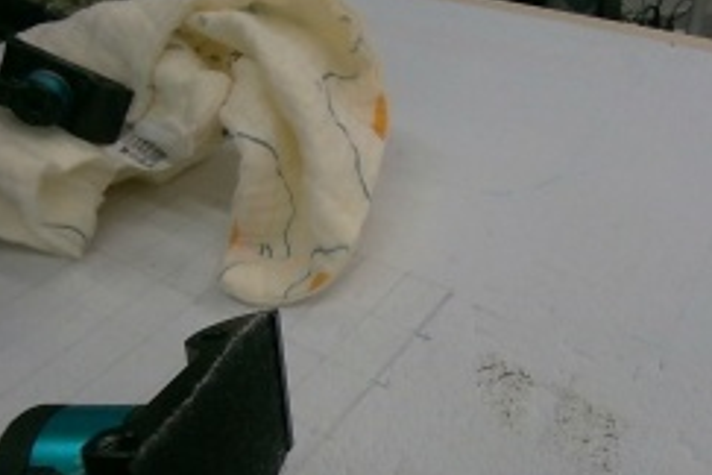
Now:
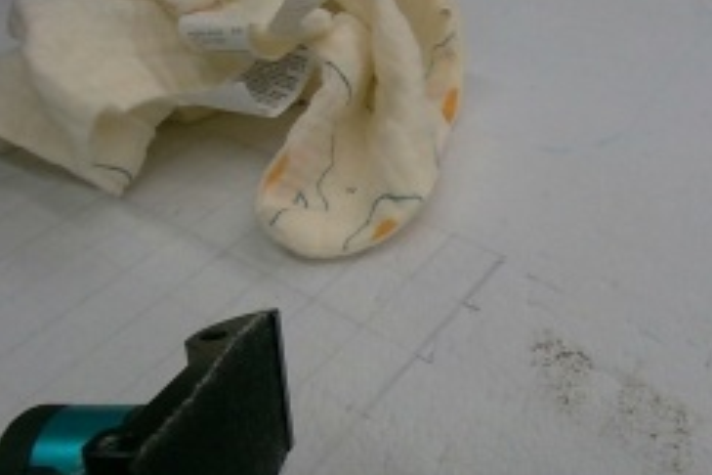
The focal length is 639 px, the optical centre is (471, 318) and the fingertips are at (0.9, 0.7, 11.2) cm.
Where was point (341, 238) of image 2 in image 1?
[281, 289]
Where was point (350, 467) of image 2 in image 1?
out of view
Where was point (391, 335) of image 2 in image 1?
[351, 365]
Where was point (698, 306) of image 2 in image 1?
[626, 326]
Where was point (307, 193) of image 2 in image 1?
[273, 243]
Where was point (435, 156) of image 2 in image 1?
[368, 205]
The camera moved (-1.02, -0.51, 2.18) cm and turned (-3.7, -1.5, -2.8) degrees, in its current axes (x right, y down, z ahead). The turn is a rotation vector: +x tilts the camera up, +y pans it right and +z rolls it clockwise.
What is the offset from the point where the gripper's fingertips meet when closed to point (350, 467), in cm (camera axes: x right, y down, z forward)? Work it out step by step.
Same point in image 1: out of view, so can't triangulate
Depth: about 15.7 cm
Right of the camera = (x - centre x) * depth / focal length = (350 - 471) * 15.7 / 639 = -3.0 cm
Down from the camera = (y - centre y) * depth / focal length = (467 - 318) * 15.7 / 639 = 3.7 cm
Offset = (right, down, depth) - fingertips = (-3.0, 3.7, 15.7) - (0.9, 0.7, 11.2) = (-3.9, 3.0, 4.5) cm
Would closing now pinch that exact spot? no
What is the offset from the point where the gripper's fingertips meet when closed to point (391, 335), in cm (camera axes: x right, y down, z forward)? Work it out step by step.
Same point in image 1: (351, 365)
Lens distortion: small
Without the rotation = (351, 365) rotated by (3.7, 1.5, 2.8) degrees = (367, 318)
Shift in x = 367 - 391 = -24 px
Pixels from centre = 367 - 471 = -104 px
Depth = (focal length * move right - pixels from centre * move ahead) / shift = (639 * (-1.02) - (-104) * 2.18) / (-24) = (-651.78 - (-226.72)) / (-24) = -425.06 / (-24) = 17.7 cm
Right of the camera = (x - centre x) * depth / focal length = (391 - 471) * 17.7 / 639 = -2.2 cm
Down from the camera = (y - centre y) * depth / focal length = (335 - 318) * 17.7 / 639 = 0.5 cm
Offset = (right, down, depth) - fingertips = (-2.2, 0.5, 17.7) - (0.9, 0.7, 11.2) = (-3.1, -0.2, 6.5) cm
Would closing now pinch that exact spot? no
